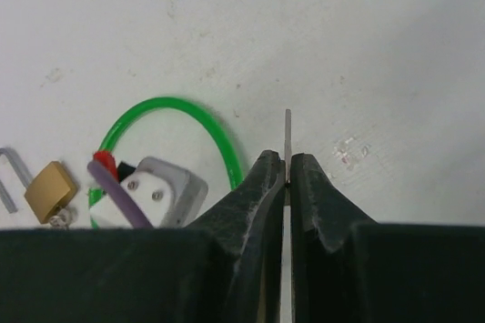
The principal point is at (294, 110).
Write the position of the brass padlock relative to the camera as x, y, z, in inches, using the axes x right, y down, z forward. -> (-10.7, 3.5, 17.4)
